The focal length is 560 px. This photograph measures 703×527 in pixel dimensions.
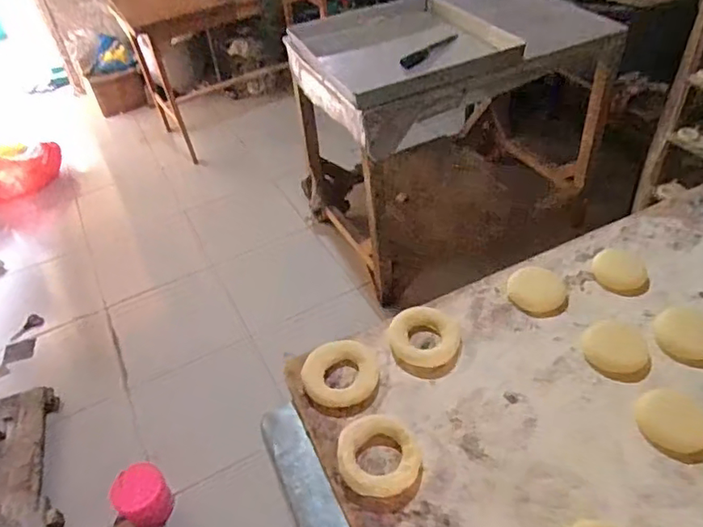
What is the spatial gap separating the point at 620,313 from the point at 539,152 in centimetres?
158.3

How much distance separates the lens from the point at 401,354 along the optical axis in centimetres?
56.9

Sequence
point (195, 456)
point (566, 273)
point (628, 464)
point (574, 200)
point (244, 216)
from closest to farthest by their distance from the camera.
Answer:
point (628, 464) → point (566, 273) → point (195, 456) → point (574, 200) → point (244, 216)

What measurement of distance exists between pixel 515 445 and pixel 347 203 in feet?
5.877

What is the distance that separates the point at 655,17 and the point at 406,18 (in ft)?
2.543

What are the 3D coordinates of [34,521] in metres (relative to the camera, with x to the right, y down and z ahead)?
(-0.794, 0.646, 1.397)

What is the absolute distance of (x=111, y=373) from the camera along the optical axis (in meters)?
1.805

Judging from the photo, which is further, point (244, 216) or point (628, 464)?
point (244, 216)

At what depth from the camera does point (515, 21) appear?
74.94 inches

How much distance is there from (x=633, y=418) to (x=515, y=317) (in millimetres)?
148

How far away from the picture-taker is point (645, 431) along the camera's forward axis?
0.494m

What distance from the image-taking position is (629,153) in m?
1.830

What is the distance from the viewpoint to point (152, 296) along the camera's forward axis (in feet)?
6.572

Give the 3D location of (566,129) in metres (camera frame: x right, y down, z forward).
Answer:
(0.756, -0.471, 1.967)

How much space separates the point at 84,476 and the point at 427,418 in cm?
134.5

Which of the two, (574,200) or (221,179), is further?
(221,179)

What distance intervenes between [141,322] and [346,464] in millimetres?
1624

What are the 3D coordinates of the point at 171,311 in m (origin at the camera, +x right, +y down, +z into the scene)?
(-0.631, 0.169, 1.959)

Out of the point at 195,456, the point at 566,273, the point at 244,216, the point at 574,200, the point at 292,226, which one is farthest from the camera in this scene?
the point at 244,216

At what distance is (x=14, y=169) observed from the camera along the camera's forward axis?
8.269ft

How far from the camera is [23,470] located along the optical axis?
59.02 inches

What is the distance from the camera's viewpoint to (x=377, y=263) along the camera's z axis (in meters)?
1.761
